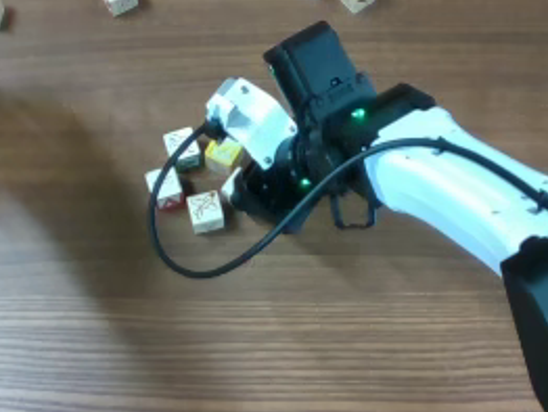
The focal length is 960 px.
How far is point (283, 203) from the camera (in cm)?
82.3
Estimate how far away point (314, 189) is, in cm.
79.3
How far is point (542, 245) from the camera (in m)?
0.490
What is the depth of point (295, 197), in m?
0.821
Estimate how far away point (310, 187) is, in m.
0.793
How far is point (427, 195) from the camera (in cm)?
60.3
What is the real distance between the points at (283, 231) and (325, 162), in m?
0.155
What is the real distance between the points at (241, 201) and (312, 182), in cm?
12.7
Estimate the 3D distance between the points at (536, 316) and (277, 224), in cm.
36.5
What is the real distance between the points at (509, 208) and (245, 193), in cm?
31.9
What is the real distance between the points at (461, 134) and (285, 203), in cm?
24.1
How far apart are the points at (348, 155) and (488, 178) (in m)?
0.138
